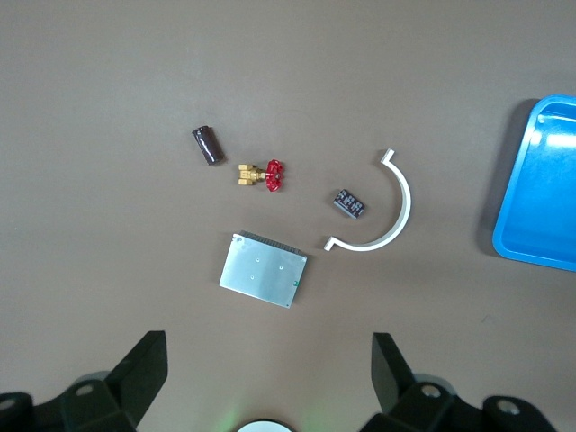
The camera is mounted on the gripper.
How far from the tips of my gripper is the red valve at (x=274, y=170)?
Close to 422 mm.

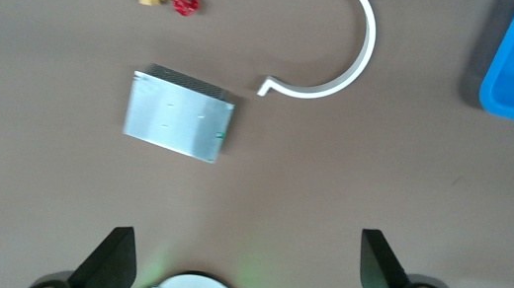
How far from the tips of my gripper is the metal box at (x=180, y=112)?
Close to 361 mm.

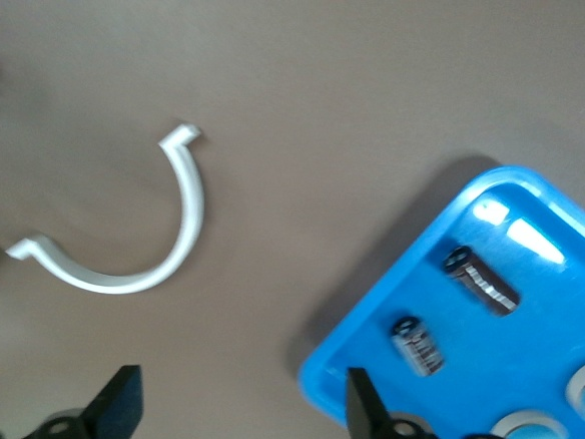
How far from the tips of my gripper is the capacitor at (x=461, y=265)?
Close to 227 mm.

